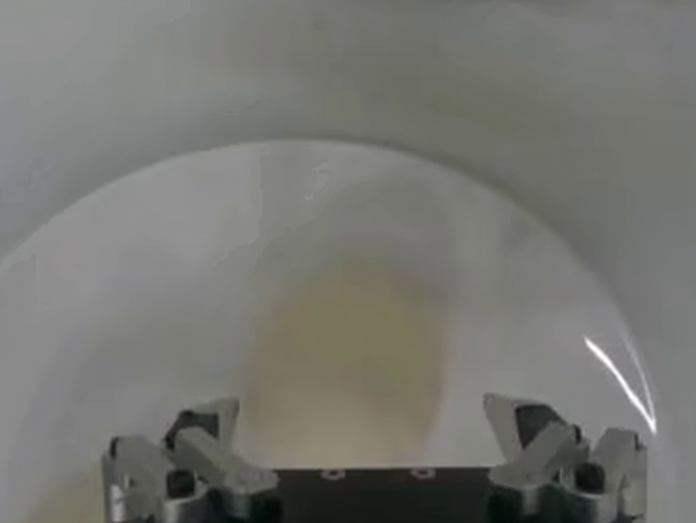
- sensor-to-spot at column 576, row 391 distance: 266 mm
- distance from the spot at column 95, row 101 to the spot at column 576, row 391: 227 mm
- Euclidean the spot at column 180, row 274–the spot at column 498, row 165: 136 mm
